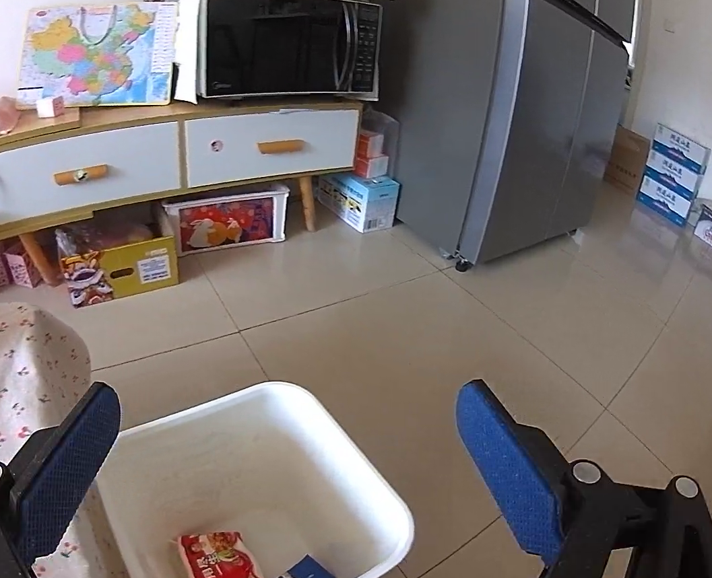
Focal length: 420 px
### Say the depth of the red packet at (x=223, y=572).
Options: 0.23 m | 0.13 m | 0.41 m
0.41 m

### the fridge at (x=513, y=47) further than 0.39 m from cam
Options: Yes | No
Yes

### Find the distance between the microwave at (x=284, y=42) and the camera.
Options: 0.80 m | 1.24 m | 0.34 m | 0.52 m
0.80 m

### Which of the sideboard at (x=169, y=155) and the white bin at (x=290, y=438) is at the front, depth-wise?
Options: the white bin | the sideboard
the white bin

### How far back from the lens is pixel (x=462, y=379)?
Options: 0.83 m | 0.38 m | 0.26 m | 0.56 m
0.83 m

